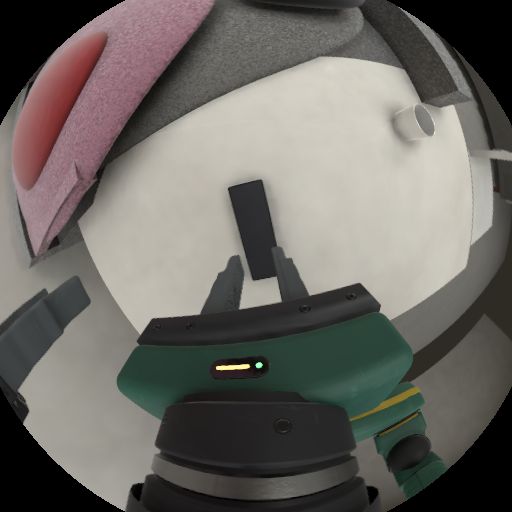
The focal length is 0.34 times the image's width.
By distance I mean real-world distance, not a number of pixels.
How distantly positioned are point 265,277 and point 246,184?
0.565 feet

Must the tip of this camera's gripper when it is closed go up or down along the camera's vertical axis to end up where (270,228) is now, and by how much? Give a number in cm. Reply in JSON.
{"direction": "up", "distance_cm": 5.3}

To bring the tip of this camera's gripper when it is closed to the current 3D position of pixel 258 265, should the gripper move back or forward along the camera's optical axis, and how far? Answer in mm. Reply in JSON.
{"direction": "forward", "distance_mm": 132}

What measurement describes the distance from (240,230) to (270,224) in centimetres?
5.2

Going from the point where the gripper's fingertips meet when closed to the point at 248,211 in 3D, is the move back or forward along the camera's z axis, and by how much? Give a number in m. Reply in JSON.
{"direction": "forward", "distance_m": 0.097}

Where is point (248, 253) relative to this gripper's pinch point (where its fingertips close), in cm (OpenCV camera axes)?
(-1.5, -1.0, 12.4)

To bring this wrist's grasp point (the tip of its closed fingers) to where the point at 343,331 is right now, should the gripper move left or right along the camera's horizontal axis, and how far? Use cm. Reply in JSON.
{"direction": "right", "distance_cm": 2.7}

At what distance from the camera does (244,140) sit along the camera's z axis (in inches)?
9.97

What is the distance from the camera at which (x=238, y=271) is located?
15.9 centimetres

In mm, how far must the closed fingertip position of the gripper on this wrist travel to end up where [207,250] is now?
173

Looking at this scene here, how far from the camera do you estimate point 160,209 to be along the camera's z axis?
298 mm

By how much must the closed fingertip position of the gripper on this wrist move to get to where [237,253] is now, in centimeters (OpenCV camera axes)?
(-3.7, -1.0, 14.4)

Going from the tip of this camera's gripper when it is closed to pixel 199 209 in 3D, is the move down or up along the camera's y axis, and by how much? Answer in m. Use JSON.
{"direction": "up", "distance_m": 0.091}

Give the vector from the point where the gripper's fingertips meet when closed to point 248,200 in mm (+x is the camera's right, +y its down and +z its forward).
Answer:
(-14, -97, 90)

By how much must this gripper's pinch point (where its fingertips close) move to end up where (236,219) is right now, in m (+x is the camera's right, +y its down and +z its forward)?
(-0.035, -0.068, 0.103)

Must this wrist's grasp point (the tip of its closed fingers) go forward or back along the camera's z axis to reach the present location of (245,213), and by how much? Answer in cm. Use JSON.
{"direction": "forward", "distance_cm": 9.8}

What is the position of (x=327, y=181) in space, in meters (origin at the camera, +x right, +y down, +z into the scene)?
(0.130, -0.135, 0.276)

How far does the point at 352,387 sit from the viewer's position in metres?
0.031

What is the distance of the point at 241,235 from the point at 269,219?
56 millimetres

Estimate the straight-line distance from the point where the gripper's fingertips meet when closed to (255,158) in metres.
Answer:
0.191
